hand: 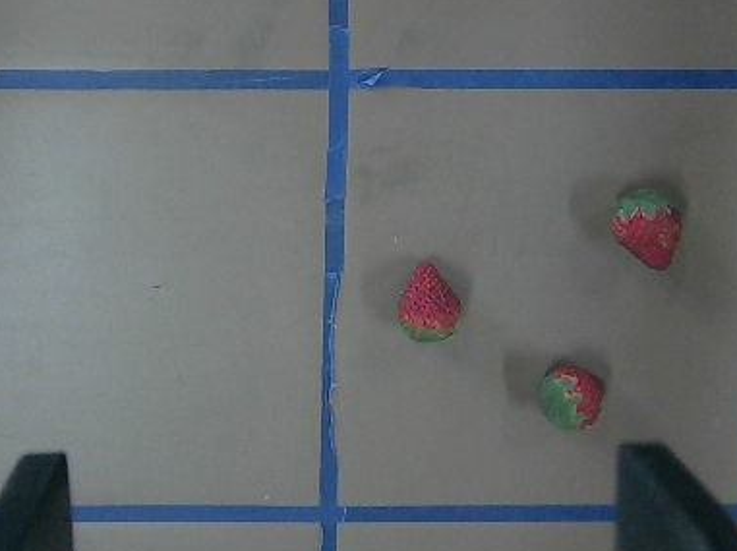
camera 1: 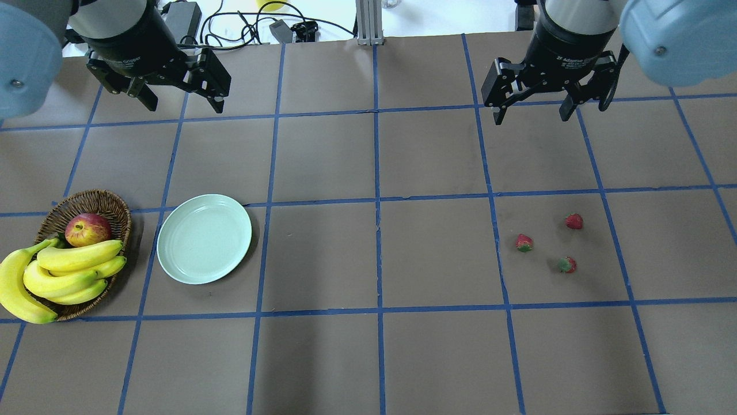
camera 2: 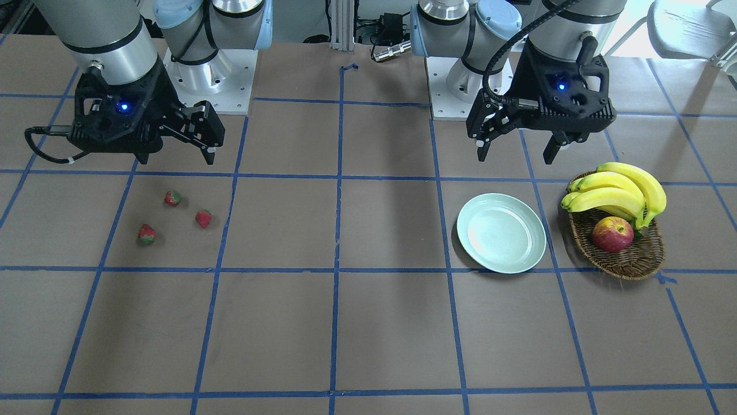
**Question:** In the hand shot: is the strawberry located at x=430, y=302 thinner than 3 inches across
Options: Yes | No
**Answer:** Yes

